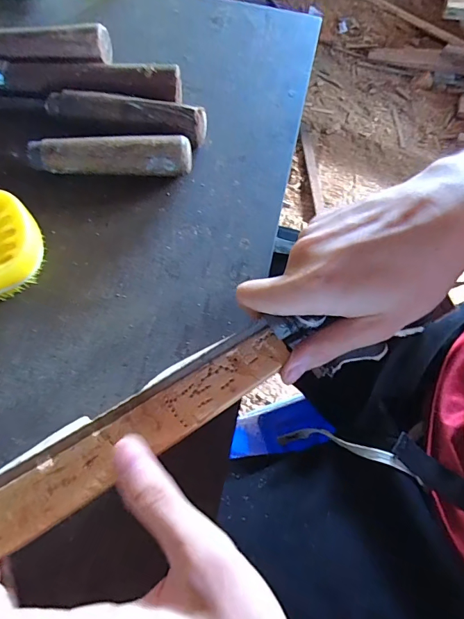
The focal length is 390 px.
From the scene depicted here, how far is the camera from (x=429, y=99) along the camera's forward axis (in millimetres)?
1395

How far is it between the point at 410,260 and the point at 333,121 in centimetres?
131.7

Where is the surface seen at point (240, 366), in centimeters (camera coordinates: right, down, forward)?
(0.5, 3.4, 23.4)

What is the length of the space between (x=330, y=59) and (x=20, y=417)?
5.402 feet

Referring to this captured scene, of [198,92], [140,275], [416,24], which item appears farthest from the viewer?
[416,24]

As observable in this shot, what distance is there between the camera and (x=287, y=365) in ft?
0.769

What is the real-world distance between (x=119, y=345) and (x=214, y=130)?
0.193 m

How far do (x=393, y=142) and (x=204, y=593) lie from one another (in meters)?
1.473

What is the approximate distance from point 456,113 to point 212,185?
4.759 ft

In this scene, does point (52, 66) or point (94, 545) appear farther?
point (52, 66)

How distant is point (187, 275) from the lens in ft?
0.903

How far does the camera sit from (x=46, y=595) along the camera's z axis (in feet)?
0.631

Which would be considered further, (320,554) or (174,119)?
(320,554)

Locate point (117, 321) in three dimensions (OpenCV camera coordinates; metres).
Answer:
(-0.078, 0.007, 0.259)

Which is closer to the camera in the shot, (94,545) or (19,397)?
(94,545)

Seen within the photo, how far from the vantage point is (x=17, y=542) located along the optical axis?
0.184 metres

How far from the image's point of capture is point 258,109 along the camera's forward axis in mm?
330

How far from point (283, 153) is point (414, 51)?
61.38 inches

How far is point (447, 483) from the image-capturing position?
36.4 cm

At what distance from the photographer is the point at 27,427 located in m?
0.233

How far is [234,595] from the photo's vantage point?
0.160m

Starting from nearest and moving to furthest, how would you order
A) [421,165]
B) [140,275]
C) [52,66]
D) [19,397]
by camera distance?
[19,397] < [140,275] < [52,66] < [421,165]

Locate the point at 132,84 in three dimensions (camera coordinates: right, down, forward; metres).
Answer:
(-0.079, -0.178, 0.296)
